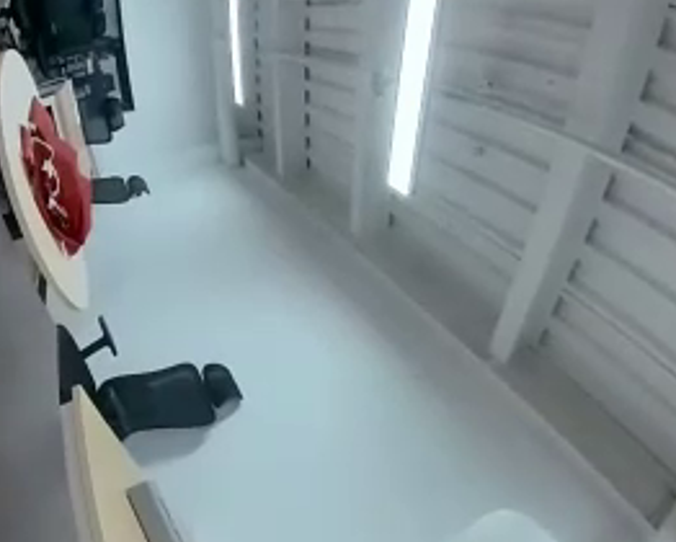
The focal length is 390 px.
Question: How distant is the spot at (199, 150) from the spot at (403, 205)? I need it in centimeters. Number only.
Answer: 363.4

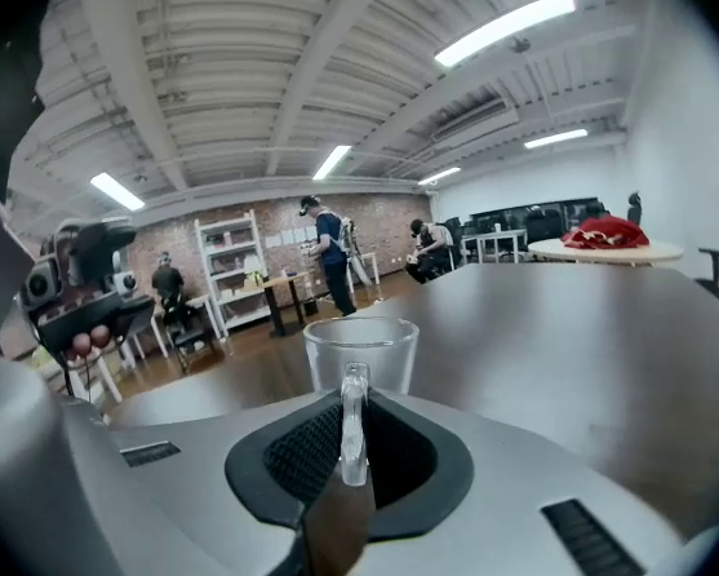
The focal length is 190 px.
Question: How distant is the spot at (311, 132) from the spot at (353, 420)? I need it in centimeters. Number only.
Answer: 404.4

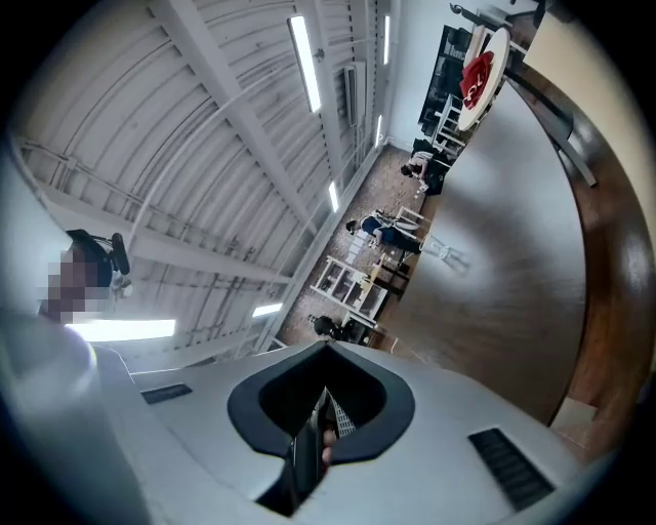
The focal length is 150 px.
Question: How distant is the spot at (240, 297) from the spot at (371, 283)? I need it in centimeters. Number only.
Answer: 307.2

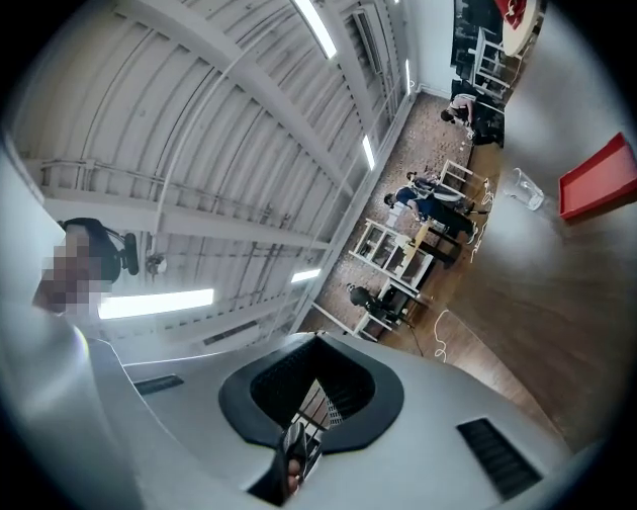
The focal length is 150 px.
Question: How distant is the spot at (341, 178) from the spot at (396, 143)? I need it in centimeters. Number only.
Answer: 278.7

